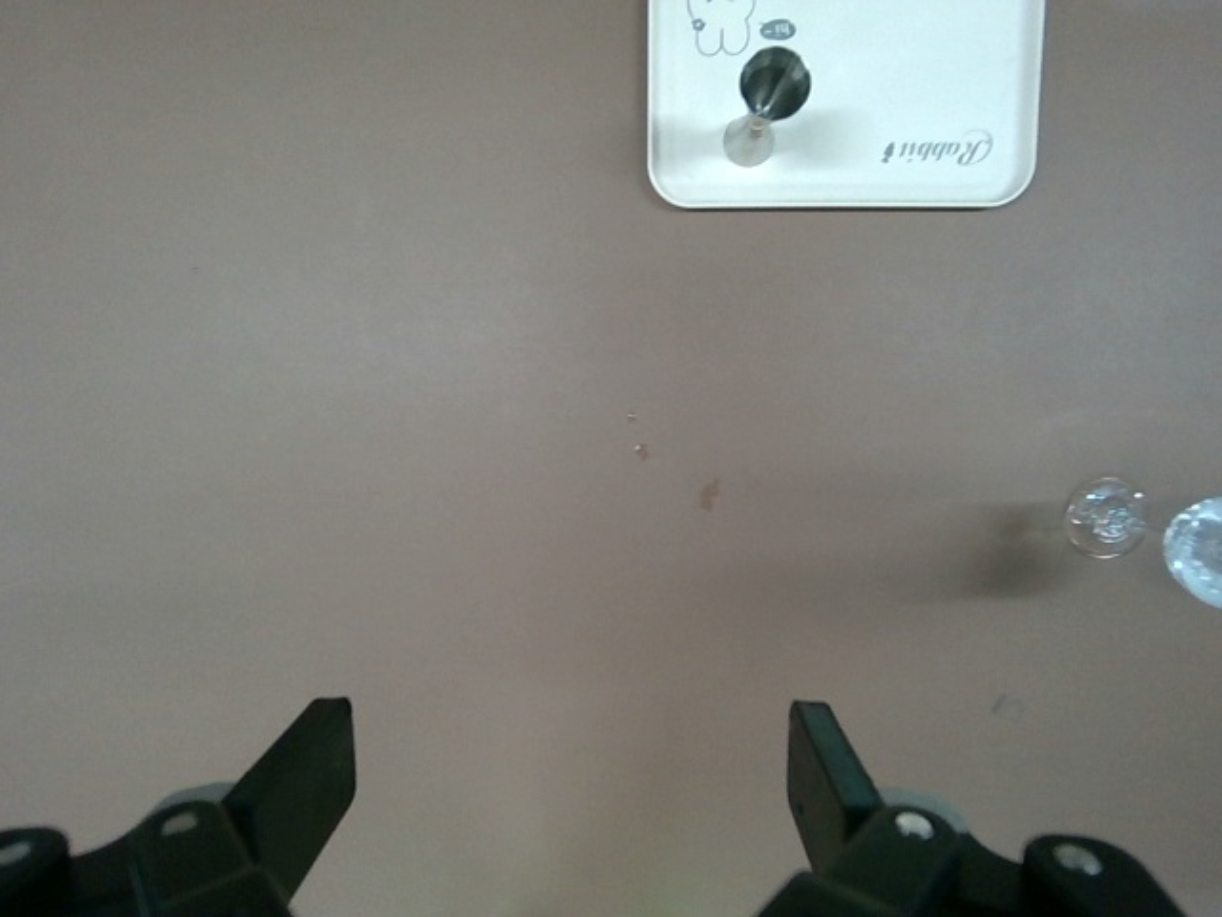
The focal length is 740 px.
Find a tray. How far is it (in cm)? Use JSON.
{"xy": [919, 172], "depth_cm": 59.4}
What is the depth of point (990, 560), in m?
0.630
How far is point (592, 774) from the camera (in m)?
0.659
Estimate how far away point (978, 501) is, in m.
0.625
